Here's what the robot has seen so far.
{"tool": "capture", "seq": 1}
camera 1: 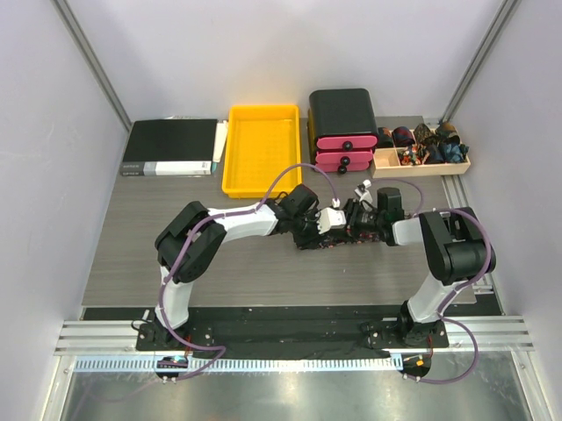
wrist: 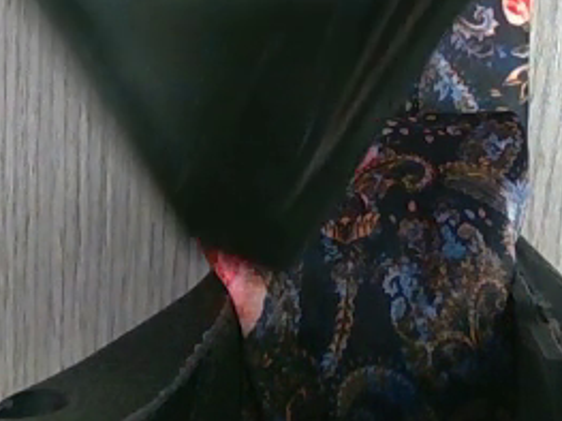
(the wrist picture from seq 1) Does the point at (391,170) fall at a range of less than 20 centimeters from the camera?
Yes
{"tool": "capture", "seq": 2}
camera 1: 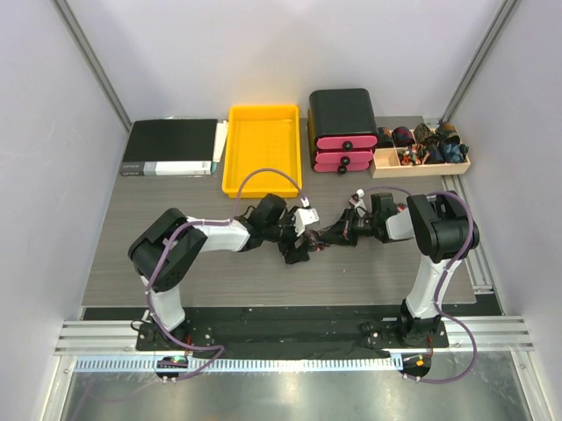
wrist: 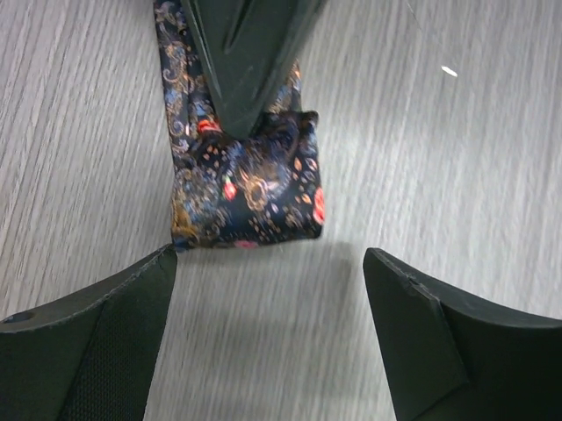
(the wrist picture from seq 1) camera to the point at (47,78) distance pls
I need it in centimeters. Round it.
15 centimeters
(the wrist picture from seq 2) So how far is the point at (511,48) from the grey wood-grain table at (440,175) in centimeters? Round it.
8 centimeters
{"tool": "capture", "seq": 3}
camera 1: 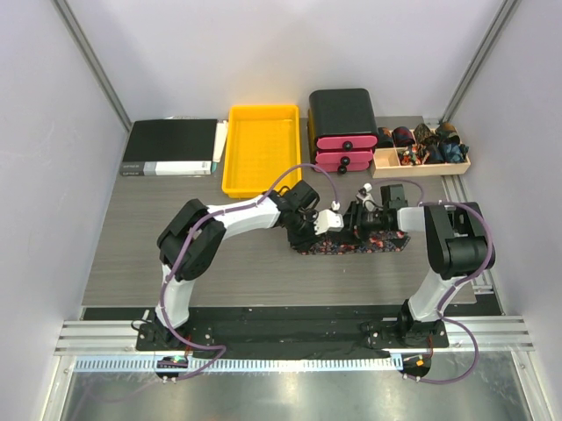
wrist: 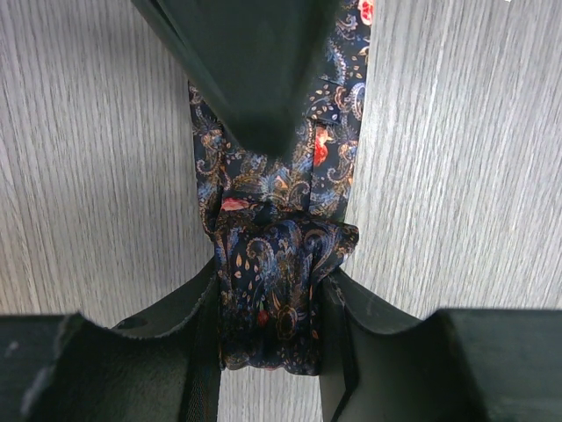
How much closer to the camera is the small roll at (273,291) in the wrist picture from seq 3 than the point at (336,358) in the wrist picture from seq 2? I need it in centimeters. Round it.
5 centimeters
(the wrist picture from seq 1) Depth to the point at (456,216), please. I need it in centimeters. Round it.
11 centimeters
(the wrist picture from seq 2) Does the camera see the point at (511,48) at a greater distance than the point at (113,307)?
Yes
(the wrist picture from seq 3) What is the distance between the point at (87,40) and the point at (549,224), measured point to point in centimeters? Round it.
21 centimeters
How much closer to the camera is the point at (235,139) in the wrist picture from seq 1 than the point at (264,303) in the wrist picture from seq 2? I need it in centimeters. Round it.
8 centimeters
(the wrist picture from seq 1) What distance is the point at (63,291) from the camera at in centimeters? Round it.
16 centimeters
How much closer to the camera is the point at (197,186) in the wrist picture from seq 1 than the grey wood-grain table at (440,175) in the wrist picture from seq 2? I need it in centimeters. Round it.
9 centimeters
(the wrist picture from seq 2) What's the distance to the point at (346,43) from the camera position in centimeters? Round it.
17 centimeters
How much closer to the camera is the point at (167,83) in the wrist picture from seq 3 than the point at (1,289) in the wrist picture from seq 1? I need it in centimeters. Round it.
4 centimeters
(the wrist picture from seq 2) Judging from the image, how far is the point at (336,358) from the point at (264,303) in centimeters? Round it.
4 centimeters
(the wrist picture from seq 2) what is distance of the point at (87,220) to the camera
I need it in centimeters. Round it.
15 centimeters
